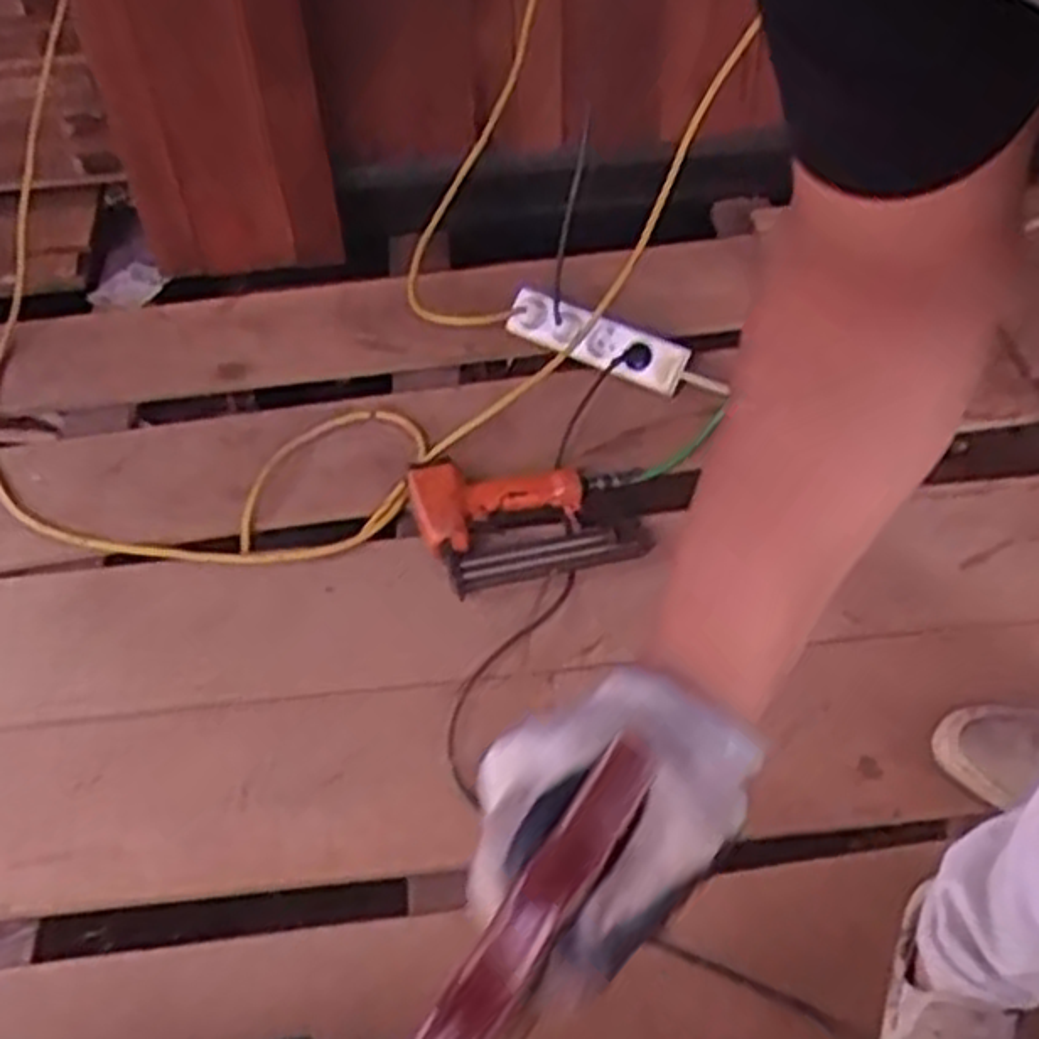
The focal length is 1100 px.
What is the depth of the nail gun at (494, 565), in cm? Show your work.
Opposite edges: (448, 576), (649, 529)
Actual size: about 23.5 cm
Apparent size = sqrt((649 - 448)^2 + (576 - 529)^2) = 206 px
Distance = focal length * actual size / apparent size = 1100 * 23.5 / 206 = 125.5 cm
